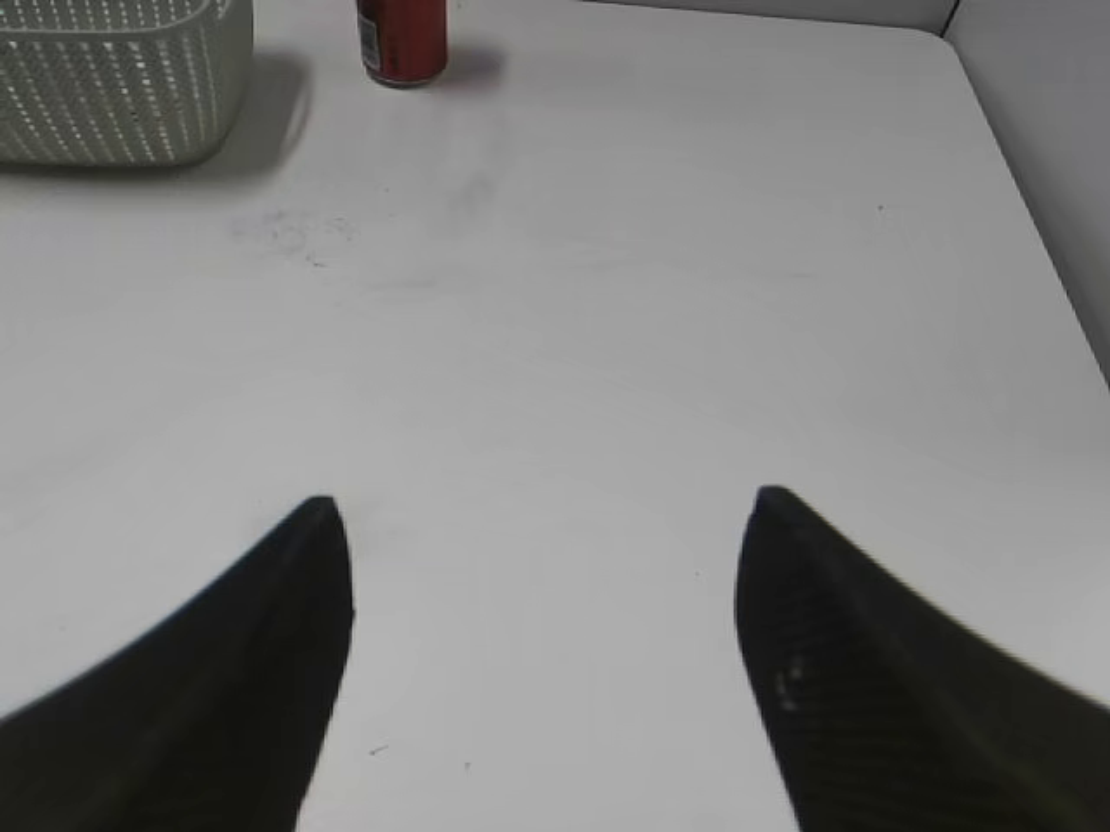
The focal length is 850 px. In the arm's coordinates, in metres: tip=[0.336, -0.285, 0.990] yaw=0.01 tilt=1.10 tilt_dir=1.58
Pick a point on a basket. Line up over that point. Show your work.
Basket: at (110, 82)
Spot straight below the gripper: (538, 822)
Offset right in the image ≈ -0.170 m
Offset up in the image ≈ 0.258 m
Image right, in the arm's axes = (cos(yaw), sin(yaw)) = (cos(0.01), sin(0.01)) = (1.000, 0.010)
Image up, in the arm's axes = (-sin(yaw), cos(yaw)) = (-0.010, 1.000)
Move = offset right * image right + offset up * image up = -0.170 * (1.000, 0.010) + 0.258 * (-0.010, 1.000) = (-0.173, 0.256) m
New position = tip + move = (0.336, -0.285) + (-0.173, 0.256) = (0.163, -0.029) m
Distance to move = sqrt((-0.173)^2 + 0.256^2) = 0.309 m
Lined up already (within 0.02 m)? 0.309 >= 0.02, so no
